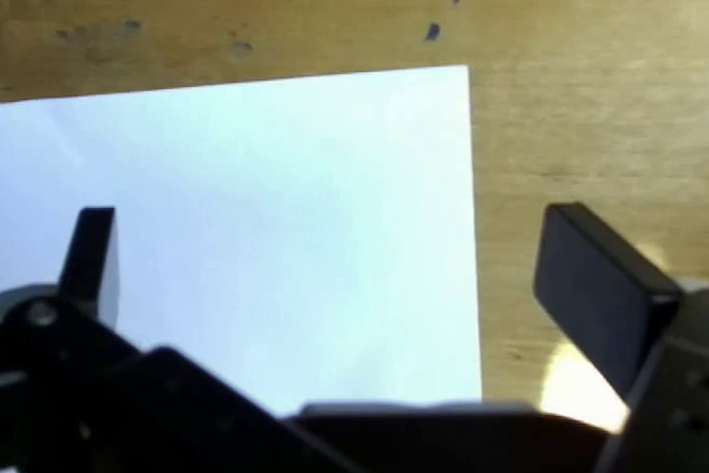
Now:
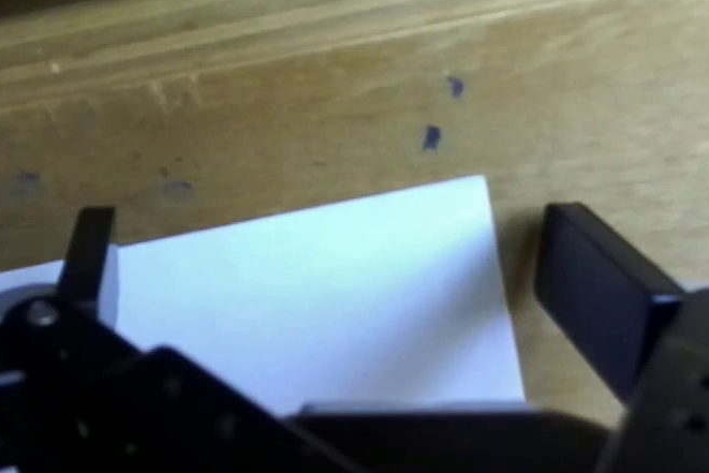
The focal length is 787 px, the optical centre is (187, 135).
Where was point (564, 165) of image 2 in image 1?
[528, 65]
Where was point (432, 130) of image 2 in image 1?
[434, 26]
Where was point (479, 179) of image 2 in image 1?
[464, 68]
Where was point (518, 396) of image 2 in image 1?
[470, 239]
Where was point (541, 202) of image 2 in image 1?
[507, 91]
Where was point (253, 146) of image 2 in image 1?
[301, 22]
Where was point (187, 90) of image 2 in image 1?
out of view
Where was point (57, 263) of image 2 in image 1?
[143, 93]
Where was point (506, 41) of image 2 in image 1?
out of view
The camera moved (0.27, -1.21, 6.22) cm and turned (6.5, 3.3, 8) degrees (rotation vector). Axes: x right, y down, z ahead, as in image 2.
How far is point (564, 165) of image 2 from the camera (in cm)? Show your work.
Match in image 1: (528, 65)
Lens distortion: small
Corrected for the turn = (528, 65) rotated by (-6.5, -3.3, -8) degrees = (467, 112)
Shift in x = 467 - 564 = -97 px
Pixels from centre = 467 - 187 = 280 px
Depth = (focal length · move right - pixels from centre · move ahead) / shift = (787 · 0.27 - 280 · 6.22) / (-97) = (212.49 - 1741.6) / (-97) = -1529.11 / (-97) = 15.8 cm
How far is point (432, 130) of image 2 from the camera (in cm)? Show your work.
Match in image 1: (434, 26)
Lens distortion: small
Corrected for the turn = (434, 26) rotated by (-6.5, -3.3, -8) degrees = (372, 87)
Shift in x = 372 - 432 = -60 px
Pixels from centre = 372 - 187 = 185 px
Depth = (focal length · move right - pixels from centre · move ahead) / shift = (787 · 0.27 - 185 · 6.22) / (-60) = (212.49 - 1150.7) / (-60) = -938.21 / (-60) = 15.6 cm
